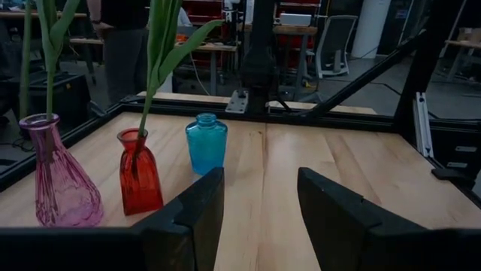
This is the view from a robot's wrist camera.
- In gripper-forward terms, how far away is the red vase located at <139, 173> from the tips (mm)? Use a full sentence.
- The fingertips would come level with the red vase located at <139, 173> after a forward move of 185 mm.
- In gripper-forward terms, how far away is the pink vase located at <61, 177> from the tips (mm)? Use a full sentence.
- The fingertips would come level with the pink vase located at <61, 177> after a forward move of 149 mm.
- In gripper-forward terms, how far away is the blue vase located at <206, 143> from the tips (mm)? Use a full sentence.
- The fingertips would come level with the blue vase located at <206, 143> after a forward move of 268 mm.
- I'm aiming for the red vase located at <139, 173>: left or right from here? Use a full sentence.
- To bring the tool in line with the red vase located at <139, 173>, nudge it left.
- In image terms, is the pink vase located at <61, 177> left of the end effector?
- Yep.
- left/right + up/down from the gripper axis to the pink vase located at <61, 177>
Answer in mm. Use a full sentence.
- The alignment correction needed for the pink vase located at <61, 177> in the tool frame is 220 mm left and 83 mm down.
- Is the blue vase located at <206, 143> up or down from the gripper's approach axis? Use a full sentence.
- In the tool frame, the vertical direction toward the blue vase located at <206, 143> is down.
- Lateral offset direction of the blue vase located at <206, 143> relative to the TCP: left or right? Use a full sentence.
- Relative to the end effector, the blue vase located at <206, 143> falls on the left.
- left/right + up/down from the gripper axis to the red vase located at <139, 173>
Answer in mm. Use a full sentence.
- To center the red vase located at <139, 173> on the tool axis, the gripper moves 145 mm left and 96 mm down.
